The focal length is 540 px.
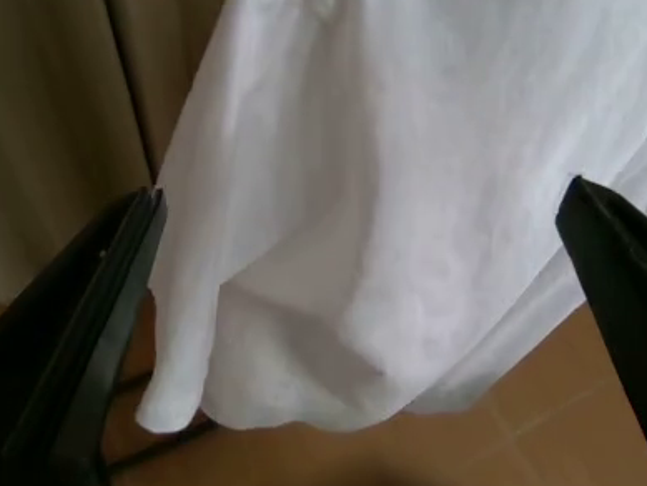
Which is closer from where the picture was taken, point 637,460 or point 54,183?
point 54,183

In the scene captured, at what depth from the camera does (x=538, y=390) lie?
138.9cm

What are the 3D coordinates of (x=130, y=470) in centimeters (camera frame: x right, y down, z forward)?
(-42.4, 49.8, 119.1)

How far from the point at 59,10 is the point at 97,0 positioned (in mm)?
63

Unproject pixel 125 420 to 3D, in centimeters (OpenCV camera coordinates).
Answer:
(-44.5, 39.7, 121.6)

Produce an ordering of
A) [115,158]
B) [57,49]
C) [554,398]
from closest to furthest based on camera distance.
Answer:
[57,49]
[115,158]
[554,398]

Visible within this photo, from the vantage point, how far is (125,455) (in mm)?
1203

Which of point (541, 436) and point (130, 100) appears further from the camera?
point (541, 436)

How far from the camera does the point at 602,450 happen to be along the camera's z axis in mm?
1320

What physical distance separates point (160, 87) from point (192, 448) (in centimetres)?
79.3

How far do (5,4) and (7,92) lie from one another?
5.42 inches

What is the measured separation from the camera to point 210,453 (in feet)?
4.024

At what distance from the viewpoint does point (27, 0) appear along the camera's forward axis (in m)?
0.740

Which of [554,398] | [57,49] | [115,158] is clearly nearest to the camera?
[57,49]

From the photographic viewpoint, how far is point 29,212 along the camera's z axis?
105.9 centimetres

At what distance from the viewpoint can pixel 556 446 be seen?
131.4cm

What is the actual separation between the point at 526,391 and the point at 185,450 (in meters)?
0.846

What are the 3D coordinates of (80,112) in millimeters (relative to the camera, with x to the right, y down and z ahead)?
(-432, -233, 945)

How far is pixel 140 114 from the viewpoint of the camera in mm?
973

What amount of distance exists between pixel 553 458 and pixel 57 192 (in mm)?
1256

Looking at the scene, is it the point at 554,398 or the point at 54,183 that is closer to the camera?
the point at 54,183

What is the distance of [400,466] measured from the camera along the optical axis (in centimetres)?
125.4

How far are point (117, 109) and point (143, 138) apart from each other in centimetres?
11.0
